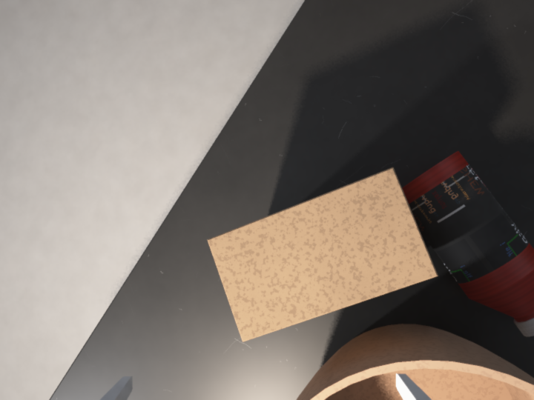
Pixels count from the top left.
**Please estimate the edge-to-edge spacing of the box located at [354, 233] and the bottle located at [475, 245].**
0.2in

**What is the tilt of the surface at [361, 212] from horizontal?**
0 degrees

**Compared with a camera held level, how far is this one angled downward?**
77 degrees

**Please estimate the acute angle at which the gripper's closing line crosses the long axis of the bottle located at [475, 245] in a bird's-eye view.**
57 degrees

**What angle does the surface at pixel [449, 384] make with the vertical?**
90 degrees

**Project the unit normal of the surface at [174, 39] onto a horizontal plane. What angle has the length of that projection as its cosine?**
90 degrees

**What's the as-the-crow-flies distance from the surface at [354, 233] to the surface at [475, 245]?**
5.6in

